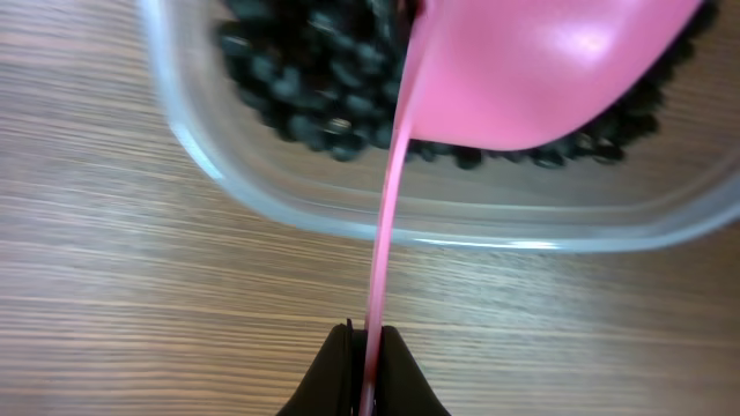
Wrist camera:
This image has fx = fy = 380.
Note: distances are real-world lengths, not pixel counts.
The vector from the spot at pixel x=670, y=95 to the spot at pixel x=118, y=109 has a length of 23.0cm.
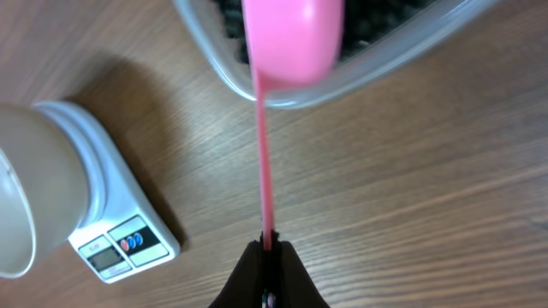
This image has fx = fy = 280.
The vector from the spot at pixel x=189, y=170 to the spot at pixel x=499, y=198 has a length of 24.9cm.
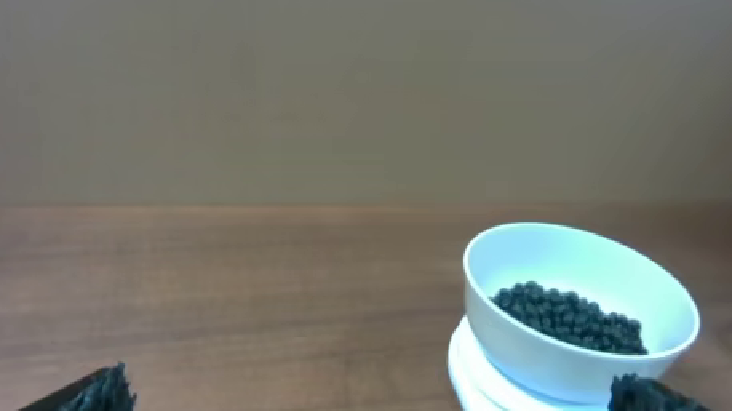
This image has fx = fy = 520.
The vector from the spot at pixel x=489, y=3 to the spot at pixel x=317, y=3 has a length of 19.4cm.
